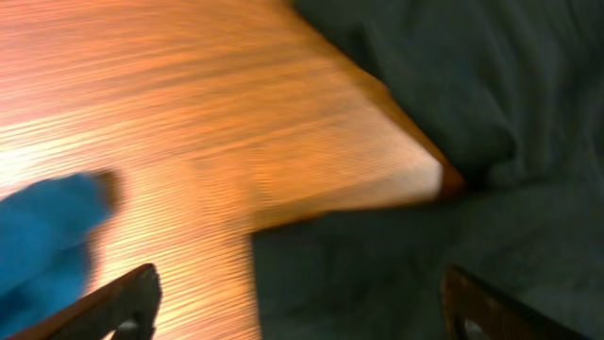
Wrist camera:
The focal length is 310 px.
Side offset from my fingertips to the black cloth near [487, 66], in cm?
15.0 centimeters to the right

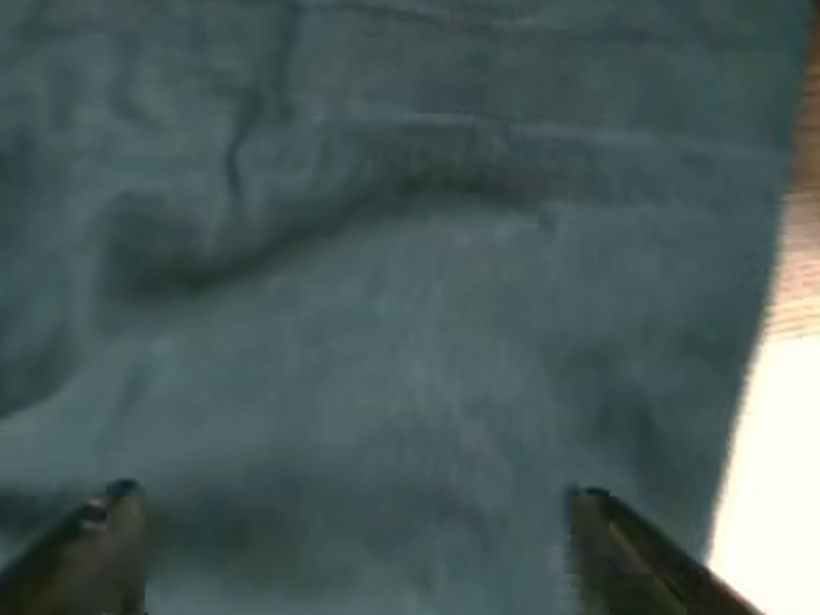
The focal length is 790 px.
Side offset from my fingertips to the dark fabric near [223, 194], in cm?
3.4 centimeters to the left

